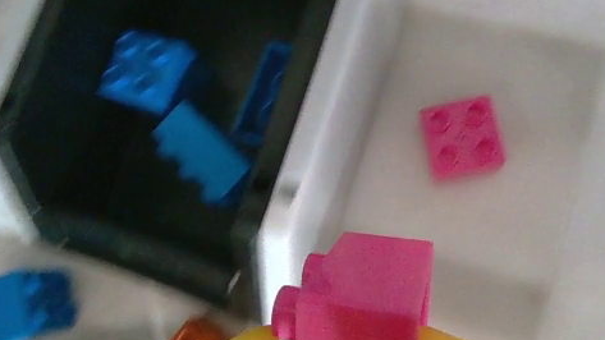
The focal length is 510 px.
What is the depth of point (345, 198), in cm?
23.7
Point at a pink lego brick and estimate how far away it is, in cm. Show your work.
Position in the image: (462, 136)
Opposite edges: (456, 102), (470, 174)
Size in pixels = √((470 − 456)² + (174 − 102)²) = 73 px
Actual size ≈ 3.2 cm
Distance from the camera = focal length × actual size ÷ size in pixels = 510 × 3.2 ÷ 73 = 22.4 cm
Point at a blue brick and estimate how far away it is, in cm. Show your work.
Position in the image: (155, 69)
Opposite edges: (111, 59), (203, 88)
Size in pixels = √((203 − 111)² + (88 − 59)²) = 96 px
Actual size ≈ 4.4 cm
Distance from the camera = focal length × actual size ÷ size in pixels = 510 × 4.4 ÷ 96 = 23.4 cm
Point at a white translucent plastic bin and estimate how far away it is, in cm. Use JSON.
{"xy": [578, 14], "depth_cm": 21.4}
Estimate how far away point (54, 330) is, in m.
0.261
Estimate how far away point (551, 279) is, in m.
0.220
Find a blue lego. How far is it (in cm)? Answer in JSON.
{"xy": [1, 312], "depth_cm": 23.4}
